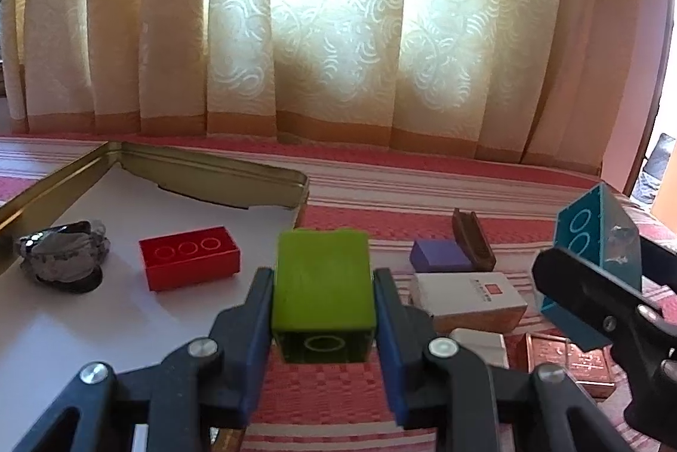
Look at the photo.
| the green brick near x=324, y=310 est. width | 3 centimetres |
